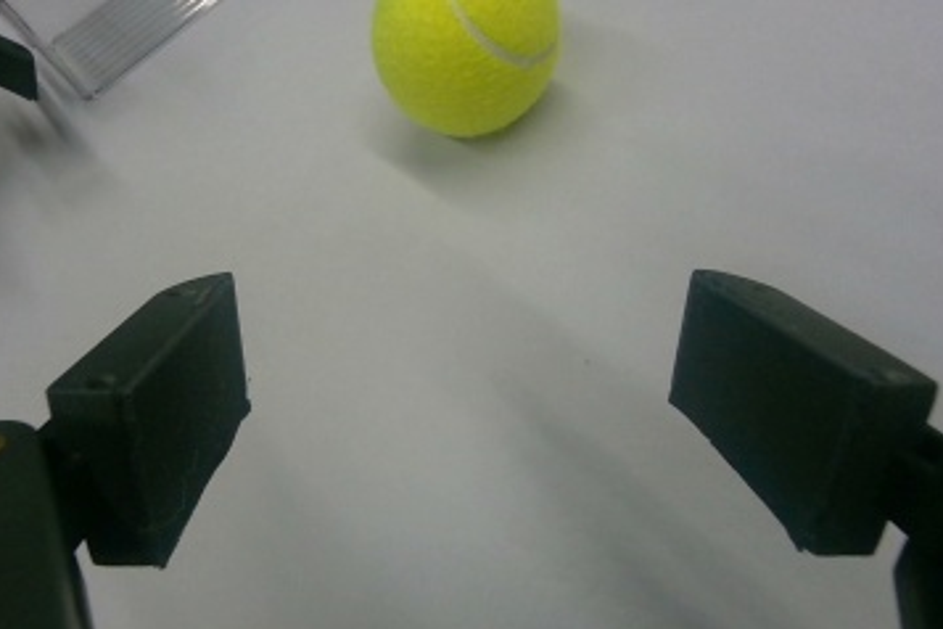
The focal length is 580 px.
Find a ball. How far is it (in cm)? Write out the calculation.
Location: (468, 62)
Opposite edges: (376, 68), (553, 68)
Apparent size = 553 - 376 = 177 px
Actual size: about 6.0 cm
Distance = focal length * actual size / apparent size = 580 * 6.0 / 177 = 19.7 cm
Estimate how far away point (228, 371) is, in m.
0.09
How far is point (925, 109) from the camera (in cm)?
17.4
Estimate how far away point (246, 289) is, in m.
0.22
